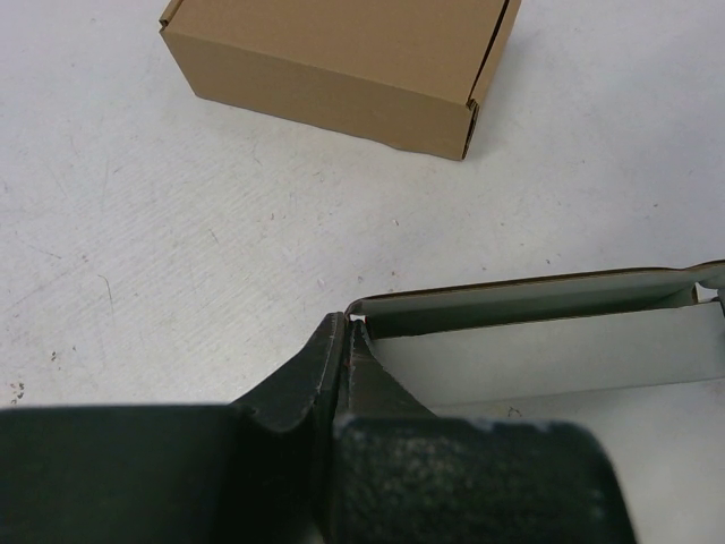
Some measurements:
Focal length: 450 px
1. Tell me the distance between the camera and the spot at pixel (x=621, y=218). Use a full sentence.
The spot at pixel (x=621, y=218) appears at a camera distance of 9.4 in.
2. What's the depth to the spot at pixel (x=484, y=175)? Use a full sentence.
The spot at pixel (x=484, y=175) lies at roughly 10.0 in from the camera.
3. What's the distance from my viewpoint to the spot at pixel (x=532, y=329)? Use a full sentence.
The spot at pixel (x=532, y=329) appears at a camera distance of 5.8 in.
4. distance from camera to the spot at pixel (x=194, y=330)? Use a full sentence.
The depth of the spot at pixel (x=194, y=330) is 9.6 in.
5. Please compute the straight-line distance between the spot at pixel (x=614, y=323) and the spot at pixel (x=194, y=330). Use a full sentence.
distance from the spot at pixel (x=614, y=323) to the spot at pixel (x=194, y=330) is roughly 7.9 in
